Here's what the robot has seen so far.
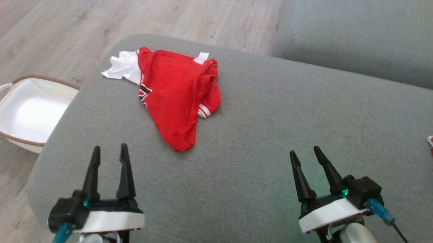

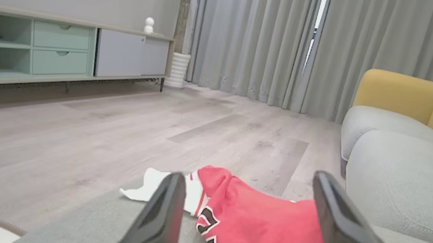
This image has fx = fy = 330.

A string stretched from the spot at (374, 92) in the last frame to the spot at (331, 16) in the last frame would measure 118 cm.
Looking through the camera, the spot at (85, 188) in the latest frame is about 115 cm away.
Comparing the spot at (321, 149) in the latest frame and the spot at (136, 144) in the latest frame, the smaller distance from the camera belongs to the spot at (136, 144) in the latest frame.
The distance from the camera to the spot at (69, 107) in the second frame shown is 205 cm.
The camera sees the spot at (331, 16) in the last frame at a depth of 347 cm.
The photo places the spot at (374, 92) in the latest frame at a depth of 266 cm.
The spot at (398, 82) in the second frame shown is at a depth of 256 cm.
